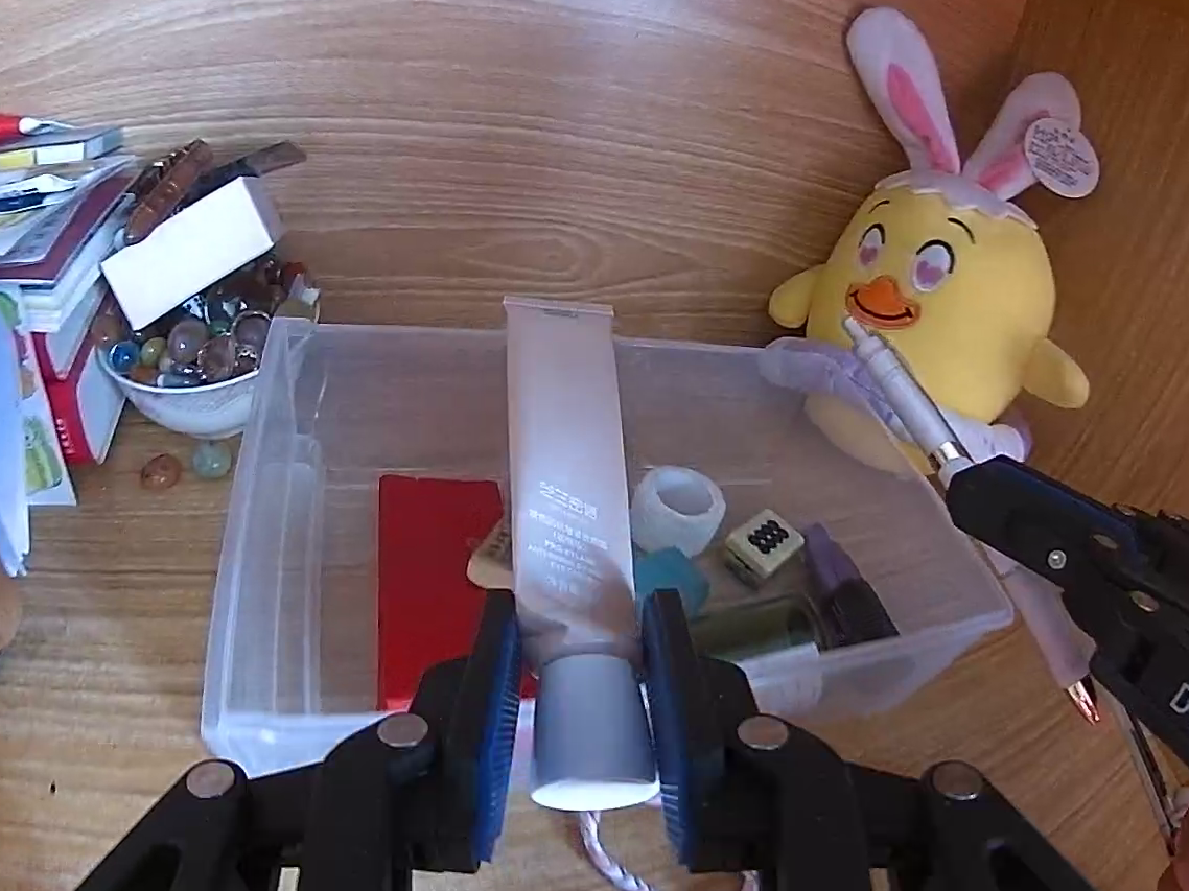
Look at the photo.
Prompt: To wedge a folded napkin into the gap between the die @ <763, 544> and the cosmetic tube, which side of the die @ <763, 544> should it go against, from the camera's view: right or left?
Response: left

Prompt: Flicking between left and right images of a stereo camera here, which would appear to jump more: the red booklet or the cosmetic tube?
Response: the cosmetic tube

Prompt: Which direction, left or right, should a viewer glance to move from the red booklet over to the die @ <763, 544> in this picture?
Response: right

